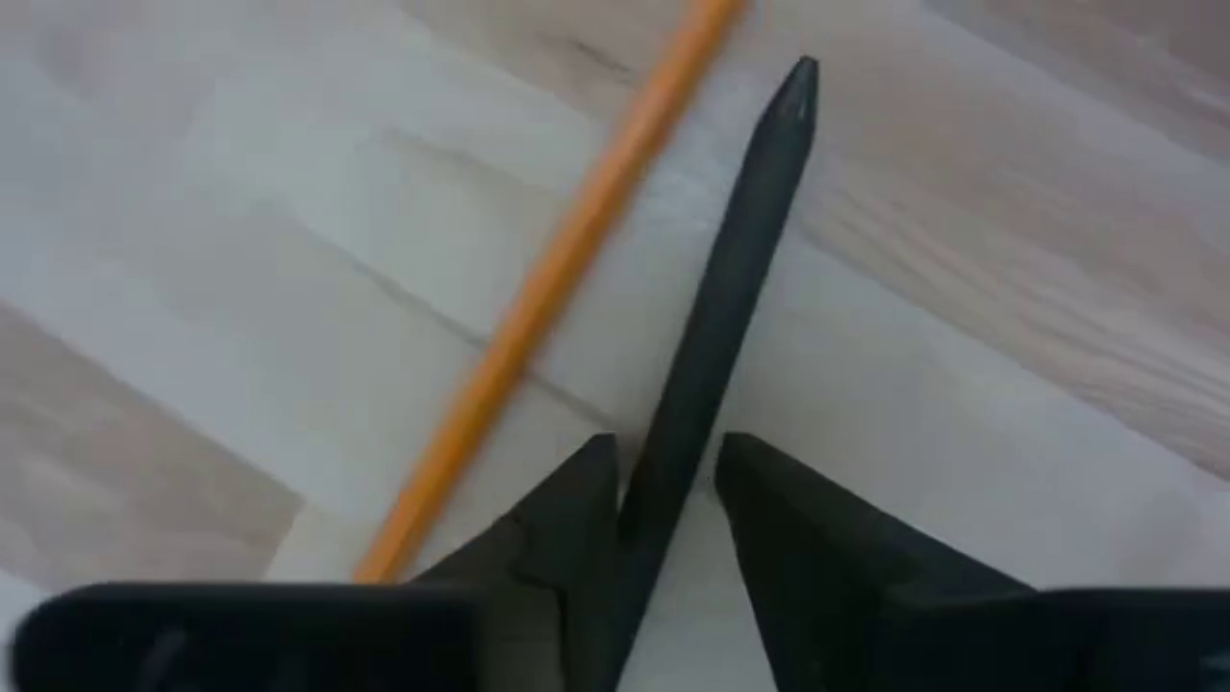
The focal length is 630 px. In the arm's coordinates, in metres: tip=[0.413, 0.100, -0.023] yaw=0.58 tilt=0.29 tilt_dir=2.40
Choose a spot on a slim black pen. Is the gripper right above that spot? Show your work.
Slim black pen: pixel (721, 306)
Where the gripper would land: (679, 455)
Offset right in the picture ≈ 0.006 m
Offset up in the picture ≈ 0.026 m
Picture right, in the arm's axes = (cos(yaw), sin(yaw)) = (cos(0.58), sin(0.58)) = (0.836, 0.548)
Picture up, in the arm's axes = (-sin(yaw), cos(yaw)) = (-0.548, 0.836)
Move = offset right · picture right + offset up · picture up = 0.006 · (0.836, 0.548) + 0.026 · (-0.548, 0.836) = (-0.009, 0.025) m
Target = tip + move = (0.413, 0.100) + (-0.009, 0.025) = (0.404, 0.125) m
Distance to move = √((-0.009)² + 0.025²) = 0.027 m
Lined up (within 0.02 m)? 0.027 ≥ 0.02, so no
